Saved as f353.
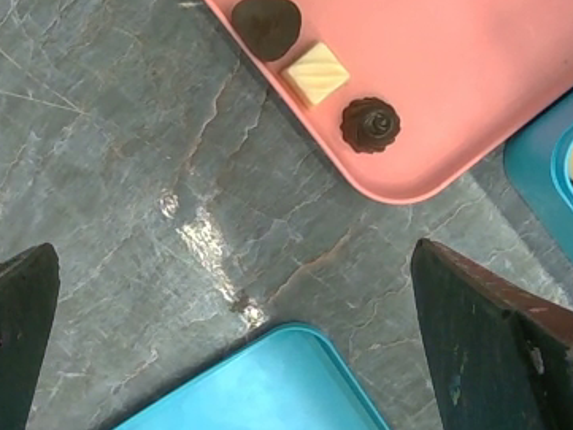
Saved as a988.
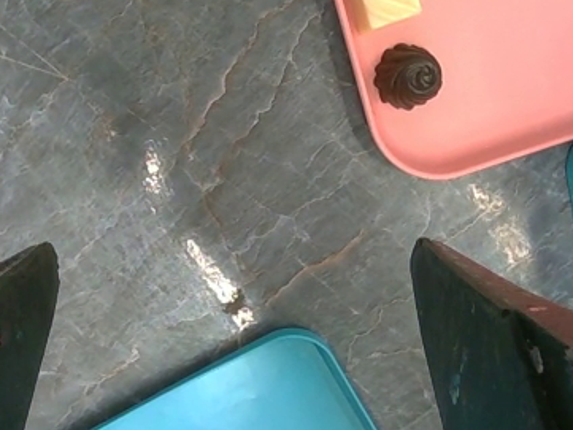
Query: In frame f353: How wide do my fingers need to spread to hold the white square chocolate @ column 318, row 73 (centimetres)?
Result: Close to 2.6 cm.
